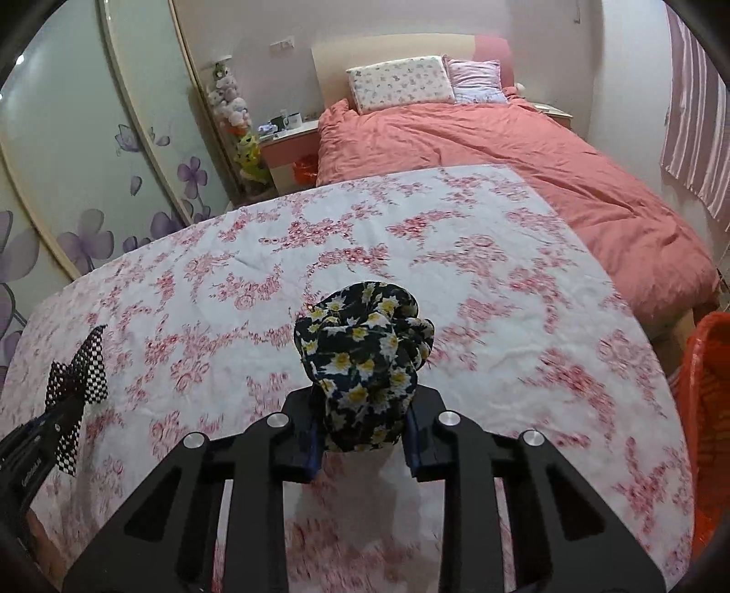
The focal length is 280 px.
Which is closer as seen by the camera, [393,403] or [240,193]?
[393,403]

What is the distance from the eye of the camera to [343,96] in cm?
158.1

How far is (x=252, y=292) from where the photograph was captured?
0.214 metres

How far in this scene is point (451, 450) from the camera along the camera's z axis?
65 mm

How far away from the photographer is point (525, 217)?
0.227 m

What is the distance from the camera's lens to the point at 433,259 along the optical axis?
20.7cm

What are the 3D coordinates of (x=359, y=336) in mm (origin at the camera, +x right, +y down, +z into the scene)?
(-2, 12, 86)

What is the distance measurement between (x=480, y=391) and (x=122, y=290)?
1.308ft

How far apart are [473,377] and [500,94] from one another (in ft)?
7.073

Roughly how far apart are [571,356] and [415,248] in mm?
141

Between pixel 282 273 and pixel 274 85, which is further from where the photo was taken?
pixel 274 85

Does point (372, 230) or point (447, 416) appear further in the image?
point (372, 230)

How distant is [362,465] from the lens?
12.2 cm

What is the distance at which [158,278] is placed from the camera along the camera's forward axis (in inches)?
10.22

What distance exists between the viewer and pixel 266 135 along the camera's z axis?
5.242ft

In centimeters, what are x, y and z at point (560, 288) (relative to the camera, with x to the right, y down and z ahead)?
(14.2, -0.6, 16.9)

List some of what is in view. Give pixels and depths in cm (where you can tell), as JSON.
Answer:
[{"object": "salmon duvet", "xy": [524, 150], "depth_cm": 93.0}, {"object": "orange basket", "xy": [706, 411]}]

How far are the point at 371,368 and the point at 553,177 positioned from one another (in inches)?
41.39
